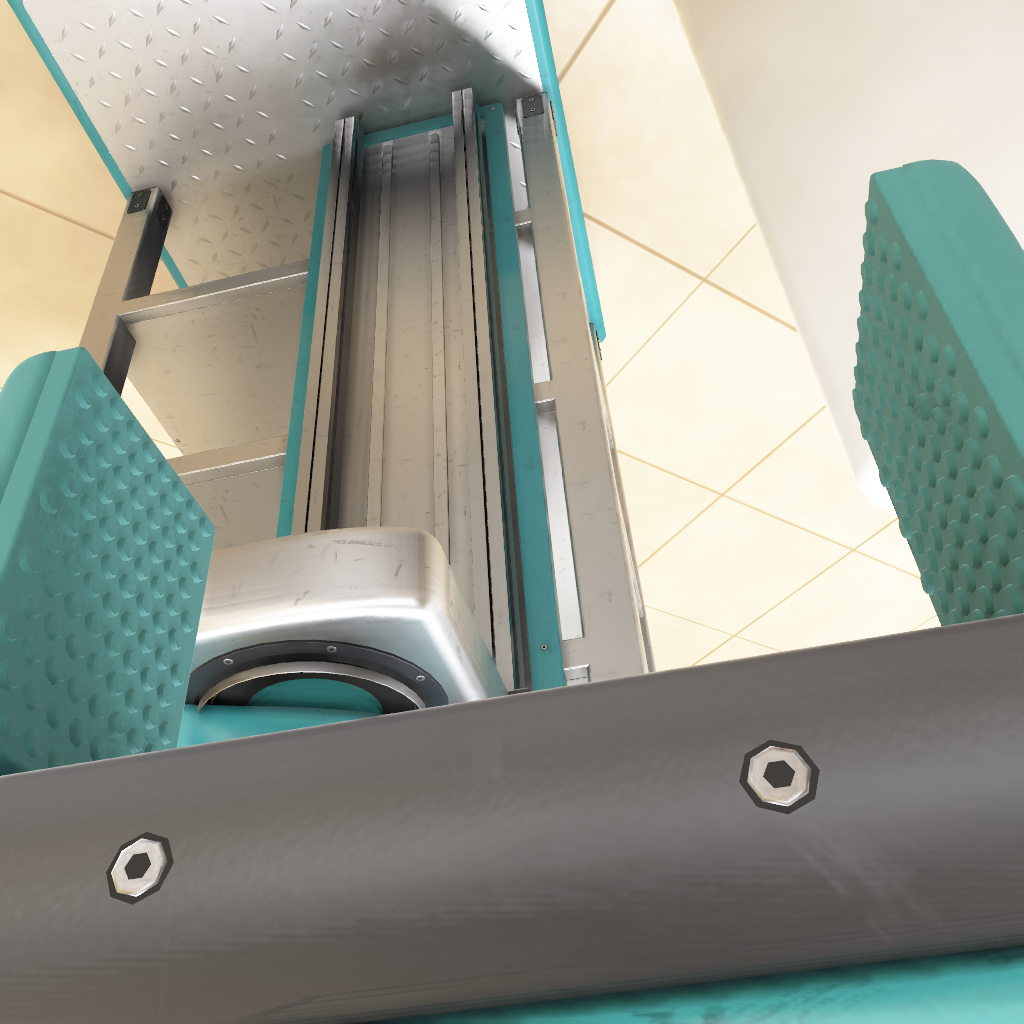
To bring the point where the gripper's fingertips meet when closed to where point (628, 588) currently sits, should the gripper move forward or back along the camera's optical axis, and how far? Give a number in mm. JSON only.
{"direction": "forward", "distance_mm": 562}

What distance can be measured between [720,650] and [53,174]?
1752 millimetres

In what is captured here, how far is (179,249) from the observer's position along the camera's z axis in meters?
1.285

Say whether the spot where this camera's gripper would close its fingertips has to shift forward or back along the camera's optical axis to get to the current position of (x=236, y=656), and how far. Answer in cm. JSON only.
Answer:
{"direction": "forward", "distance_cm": 32.2}

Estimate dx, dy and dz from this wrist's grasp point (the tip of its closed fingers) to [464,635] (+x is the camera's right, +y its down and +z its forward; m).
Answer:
(-0.021, 0.078, 0.351)

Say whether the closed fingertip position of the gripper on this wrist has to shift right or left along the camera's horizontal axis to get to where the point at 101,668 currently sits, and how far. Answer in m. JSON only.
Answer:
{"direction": "left", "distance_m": 0.044}

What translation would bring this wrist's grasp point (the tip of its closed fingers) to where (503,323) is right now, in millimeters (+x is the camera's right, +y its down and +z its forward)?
(-5, -154, 765)

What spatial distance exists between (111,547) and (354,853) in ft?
0.229

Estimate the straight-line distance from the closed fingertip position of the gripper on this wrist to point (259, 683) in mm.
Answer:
378

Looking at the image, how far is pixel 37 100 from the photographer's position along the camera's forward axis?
1265 mm

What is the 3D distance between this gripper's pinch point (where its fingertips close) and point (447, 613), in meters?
0.332

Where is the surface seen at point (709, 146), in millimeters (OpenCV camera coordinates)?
(276, -510, 1372)

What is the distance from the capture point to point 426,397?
860 mm

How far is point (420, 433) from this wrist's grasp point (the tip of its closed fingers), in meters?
0.709

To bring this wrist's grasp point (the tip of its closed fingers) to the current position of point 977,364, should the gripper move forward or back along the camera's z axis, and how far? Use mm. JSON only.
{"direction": "back", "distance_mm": 42}

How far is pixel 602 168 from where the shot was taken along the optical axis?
138.8 centimetres

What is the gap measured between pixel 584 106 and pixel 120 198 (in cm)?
65.7

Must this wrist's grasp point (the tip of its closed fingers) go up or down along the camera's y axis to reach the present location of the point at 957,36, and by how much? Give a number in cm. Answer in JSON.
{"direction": "up", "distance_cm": 32.2}

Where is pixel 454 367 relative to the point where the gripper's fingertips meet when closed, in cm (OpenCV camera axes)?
(-4.9, -11.1, 74.7)

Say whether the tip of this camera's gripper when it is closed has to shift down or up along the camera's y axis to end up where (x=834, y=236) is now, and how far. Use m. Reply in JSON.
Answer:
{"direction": "up", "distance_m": 0.192}
